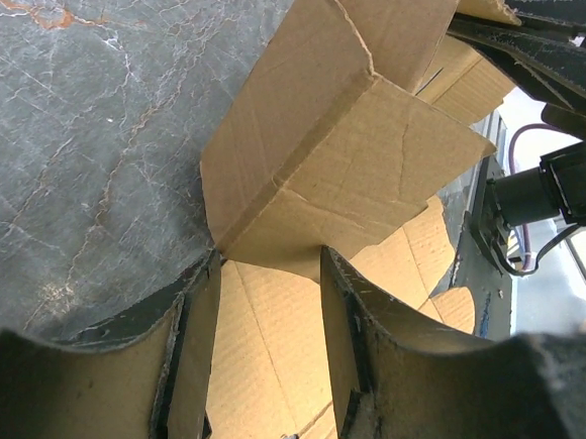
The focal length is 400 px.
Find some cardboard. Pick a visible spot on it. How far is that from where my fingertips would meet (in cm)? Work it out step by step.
Where the fingertips would meet: at (268, 258), depth ≈ 14.9 cm
Cardboard: at (325, 154), depth ≈ 11.2 cm
Forward = object depth - fingertip depth = 11.2 - 14.9 = -3.7 cm
Right of the fingertips ≈ 1.7 cm
Down from the fingertips ≈ -3.4 cm
Total distance = √(forward² + right² + down²) = √((-3.7)² + 1.7² + (-3.4)²) = 5.3 cm
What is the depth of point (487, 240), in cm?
42.8
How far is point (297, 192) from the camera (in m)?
0.123
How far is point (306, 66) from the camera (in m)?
0.117
